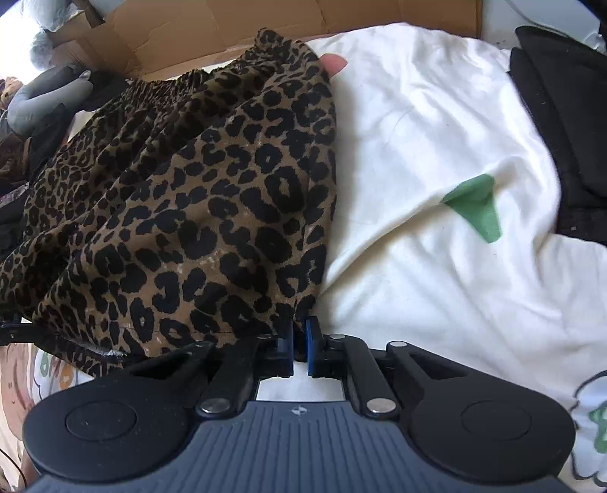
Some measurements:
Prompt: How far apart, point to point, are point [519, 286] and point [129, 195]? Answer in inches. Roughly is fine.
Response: 13

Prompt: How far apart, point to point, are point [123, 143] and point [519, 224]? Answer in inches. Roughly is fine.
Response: 16

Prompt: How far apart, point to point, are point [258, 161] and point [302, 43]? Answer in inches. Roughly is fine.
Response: 6

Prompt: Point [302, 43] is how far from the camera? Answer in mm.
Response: 232

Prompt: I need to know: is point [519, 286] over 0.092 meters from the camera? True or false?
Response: true

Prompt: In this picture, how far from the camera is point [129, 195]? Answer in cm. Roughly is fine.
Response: 24

